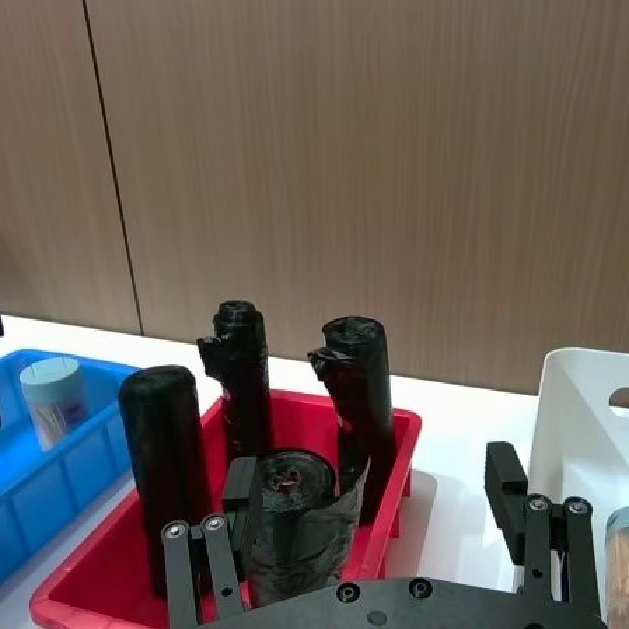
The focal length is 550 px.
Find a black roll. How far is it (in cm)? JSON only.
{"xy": [159, 397], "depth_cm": 31.7}
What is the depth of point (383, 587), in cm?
10.8
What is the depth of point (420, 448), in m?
0.533
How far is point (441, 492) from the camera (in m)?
0.476
